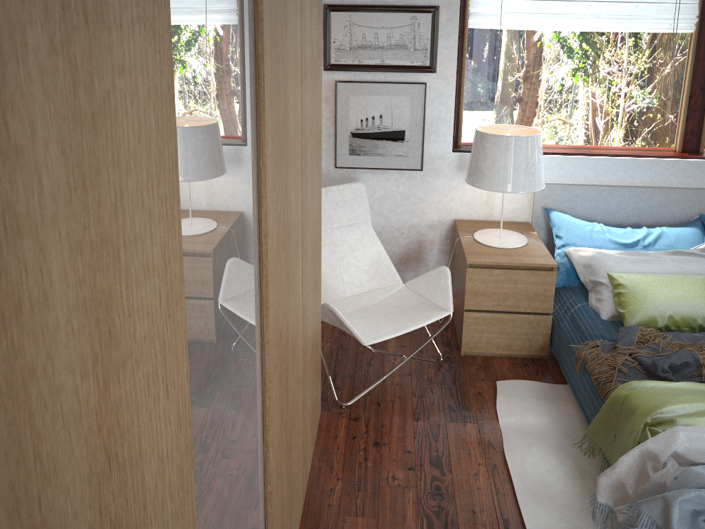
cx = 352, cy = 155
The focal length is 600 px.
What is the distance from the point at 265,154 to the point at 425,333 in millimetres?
2387

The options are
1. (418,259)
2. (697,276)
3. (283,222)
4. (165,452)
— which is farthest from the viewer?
(418,259)

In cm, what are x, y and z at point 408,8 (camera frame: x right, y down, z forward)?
(30, -78, 321)

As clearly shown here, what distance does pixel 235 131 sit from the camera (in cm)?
93

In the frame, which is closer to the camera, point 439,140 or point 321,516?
point 321,516

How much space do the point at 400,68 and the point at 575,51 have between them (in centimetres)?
100

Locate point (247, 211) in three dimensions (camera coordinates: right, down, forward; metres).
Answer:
(-0.18, 0.10, 1.03)

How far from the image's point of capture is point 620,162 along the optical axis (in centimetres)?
336

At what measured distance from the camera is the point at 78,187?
0.44 meters

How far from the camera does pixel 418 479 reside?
7.23 ft

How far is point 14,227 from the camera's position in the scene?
367mm

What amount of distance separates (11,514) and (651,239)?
130 inches

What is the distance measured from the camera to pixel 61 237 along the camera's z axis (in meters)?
0.42

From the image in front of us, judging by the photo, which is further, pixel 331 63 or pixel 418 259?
pixel 418 259

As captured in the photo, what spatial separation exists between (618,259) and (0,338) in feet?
9.94

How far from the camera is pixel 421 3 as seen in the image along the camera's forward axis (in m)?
3.25

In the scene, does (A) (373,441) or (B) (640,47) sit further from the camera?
(B) (640,47)

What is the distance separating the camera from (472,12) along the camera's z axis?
332 cm

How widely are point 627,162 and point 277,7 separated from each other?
278cm

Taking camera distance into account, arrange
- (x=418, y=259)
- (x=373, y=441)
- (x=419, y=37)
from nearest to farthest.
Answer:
1. (x=373, y=441)
2. (x=419, y=37)
3. (x=418, y=259)

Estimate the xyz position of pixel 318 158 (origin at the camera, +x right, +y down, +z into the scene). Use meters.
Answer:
(-0.11, 0.01, 1.91)

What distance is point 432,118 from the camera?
3.38m

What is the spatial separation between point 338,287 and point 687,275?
166 centimetres
